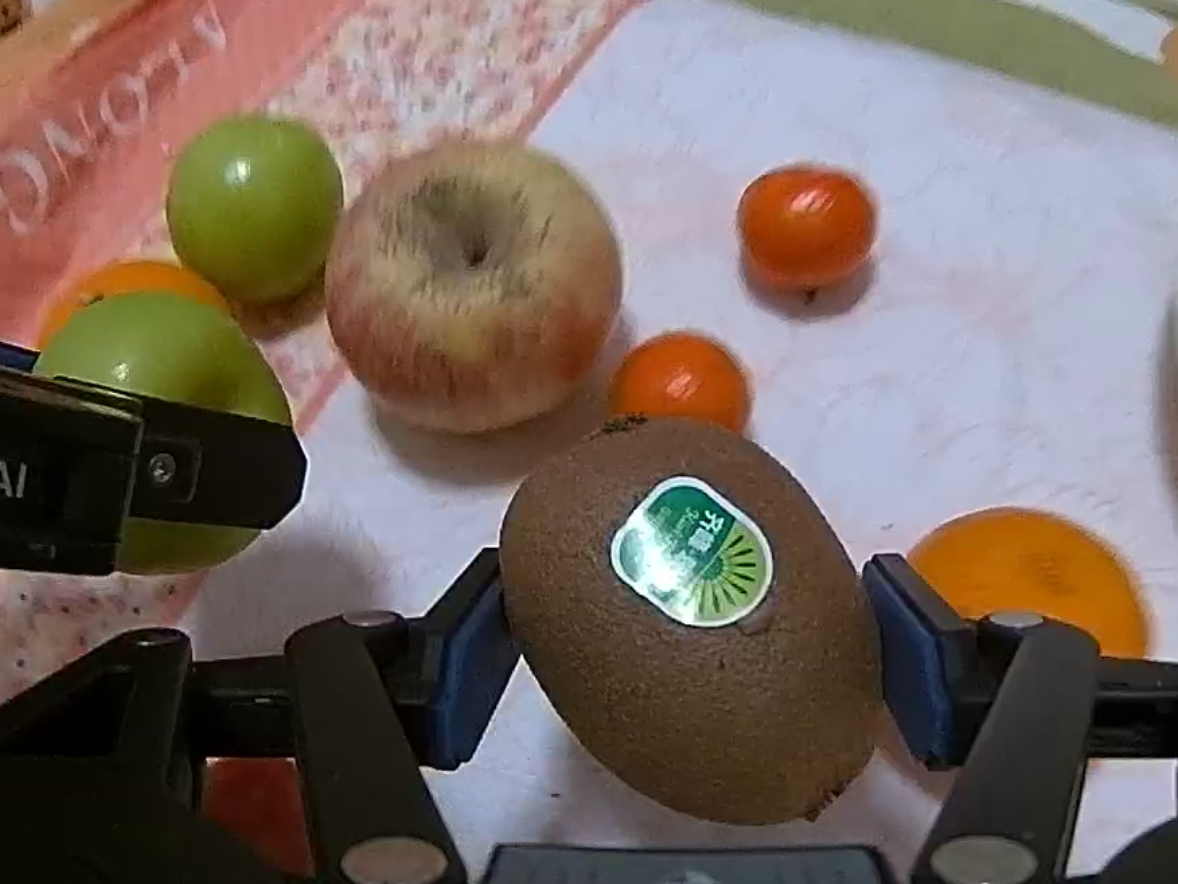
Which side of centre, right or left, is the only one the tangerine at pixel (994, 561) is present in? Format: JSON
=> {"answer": "right"}
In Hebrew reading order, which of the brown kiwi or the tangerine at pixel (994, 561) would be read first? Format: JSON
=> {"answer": "the tangerine"}
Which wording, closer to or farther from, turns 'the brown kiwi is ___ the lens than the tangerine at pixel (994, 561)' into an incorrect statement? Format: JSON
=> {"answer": "farther from"}
